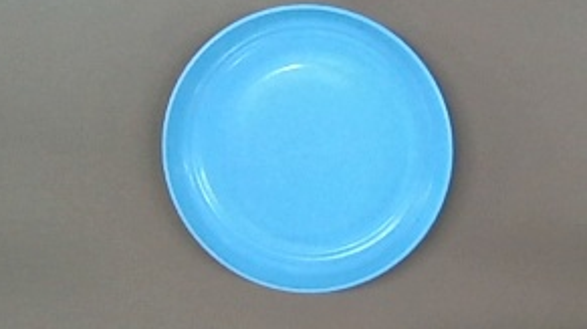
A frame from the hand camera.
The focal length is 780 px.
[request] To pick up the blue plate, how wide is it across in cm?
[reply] 20.1 cm
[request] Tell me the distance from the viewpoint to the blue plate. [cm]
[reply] 55.2 cm
